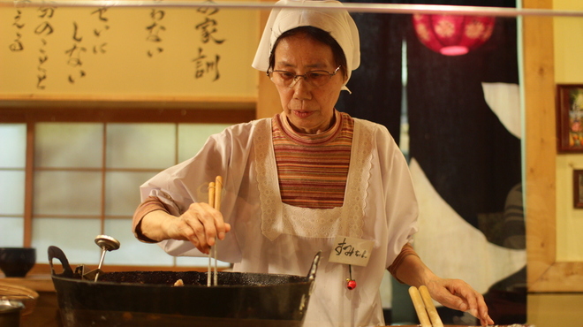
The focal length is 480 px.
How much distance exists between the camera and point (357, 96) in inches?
41.9

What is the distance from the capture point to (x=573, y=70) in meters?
1.08

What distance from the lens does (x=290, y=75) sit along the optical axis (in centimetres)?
91

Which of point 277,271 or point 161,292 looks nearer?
point 161,292

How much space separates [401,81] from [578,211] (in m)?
0.51

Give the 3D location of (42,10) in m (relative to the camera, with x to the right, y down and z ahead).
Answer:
(-0.52, -0.32, 0.99)

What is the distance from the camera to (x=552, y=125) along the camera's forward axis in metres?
1.07

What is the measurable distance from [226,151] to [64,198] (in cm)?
39

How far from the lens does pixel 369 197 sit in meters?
0.96

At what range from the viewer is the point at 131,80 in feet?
3.44

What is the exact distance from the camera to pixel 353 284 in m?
0.95

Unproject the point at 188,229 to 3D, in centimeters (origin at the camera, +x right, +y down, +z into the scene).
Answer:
(-17, 11, 76)

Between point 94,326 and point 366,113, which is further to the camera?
point 366,113

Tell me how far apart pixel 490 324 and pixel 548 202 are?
0.31 metres

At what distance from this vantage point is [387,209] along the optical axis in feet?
3.26

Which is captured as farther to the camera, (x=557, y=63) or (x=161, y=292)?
(x=557, y=63)

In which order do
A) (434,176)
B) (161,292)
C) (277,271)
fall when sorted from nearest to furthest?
(161,292) < (277,271) < (434,176)

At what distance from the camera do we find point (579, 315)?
3.56ft

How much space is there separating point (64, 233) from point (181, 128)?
335 mm

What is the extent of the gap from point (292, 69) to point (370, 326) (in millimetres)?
530

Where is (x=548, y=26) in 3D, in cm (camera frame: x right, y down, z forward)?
(58, -31, 107)

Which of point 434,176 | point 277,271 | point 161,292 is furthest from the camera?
point 434,176

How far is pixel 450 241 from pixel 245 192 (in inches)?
21.2
